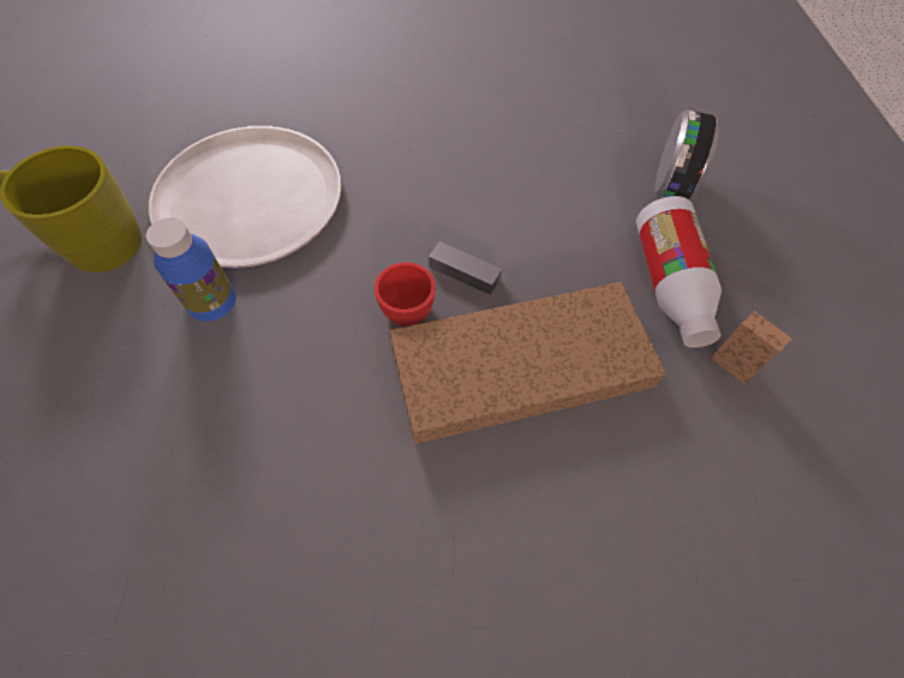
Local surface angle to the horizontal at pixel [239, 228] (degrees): 0
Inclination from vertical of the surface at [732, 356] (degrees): 0
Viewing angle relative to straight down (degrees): 29
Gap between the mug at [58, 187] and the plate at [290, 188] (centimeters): 1.2
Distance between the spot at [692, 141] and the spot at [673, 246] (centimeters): 10.7
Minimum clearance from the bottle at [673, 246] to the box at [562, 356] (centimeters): 2.6
